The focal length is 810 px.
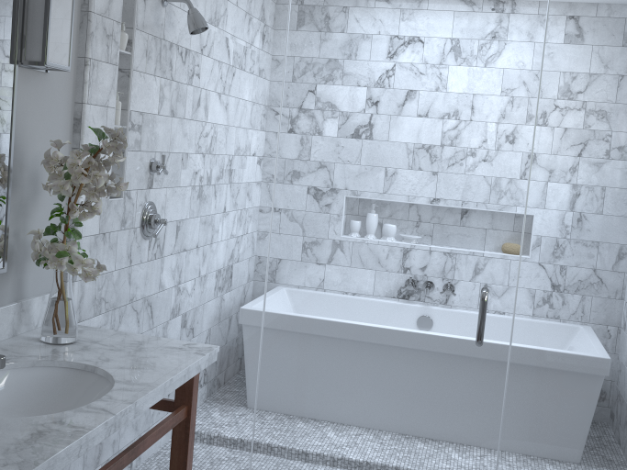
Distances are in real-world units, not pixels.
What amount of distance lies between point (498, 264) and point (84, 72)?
4456mm

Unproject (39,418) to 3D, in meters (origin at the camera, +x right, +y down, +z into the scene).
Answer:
(-0.65, 0.43, 1.91)

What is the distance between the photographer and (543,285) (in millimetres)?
6549

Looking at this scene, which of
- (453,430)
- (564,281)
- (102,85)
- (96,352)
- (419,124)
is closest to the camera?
(96,352)

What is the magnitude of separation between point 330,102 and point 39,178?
4.87 metres

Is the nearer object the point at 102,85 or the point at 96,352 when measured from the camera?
the point at 96,352

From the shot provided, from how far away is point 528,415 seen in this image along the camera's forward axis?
18.4ft

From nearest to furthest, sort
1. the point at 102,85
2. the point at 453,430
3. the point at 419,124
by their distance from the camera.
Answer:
1. the point at 453,430
2. the point at 102,85
3. the point at 419,124

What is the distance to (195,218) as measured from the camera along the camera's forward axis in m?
6.23

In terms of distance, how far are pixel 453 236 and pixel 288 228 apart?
139 cm

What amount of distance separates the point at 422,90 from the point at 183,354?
5113mm

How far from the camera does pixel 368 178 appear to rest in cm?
698

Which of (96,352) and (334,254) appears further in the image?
(334,254)

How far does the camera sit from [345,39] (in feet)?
24.8

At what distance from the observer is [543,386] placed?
18.6 ft

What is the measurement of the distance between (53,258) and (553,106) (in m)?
5.53

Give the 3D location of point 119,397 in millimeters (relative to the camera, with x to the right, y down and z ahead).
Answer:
(-507, 426, 2118)

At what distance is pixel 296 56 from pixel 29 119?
17.2 feet

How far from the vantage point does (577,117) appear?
704cm

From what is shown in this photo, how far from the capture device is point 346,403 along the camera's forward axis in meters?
5.73

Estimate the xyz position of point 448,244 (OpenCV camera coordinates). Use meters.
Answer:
(1.11, 0.08, 6.76)

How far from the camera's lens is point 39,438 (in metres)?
1.79
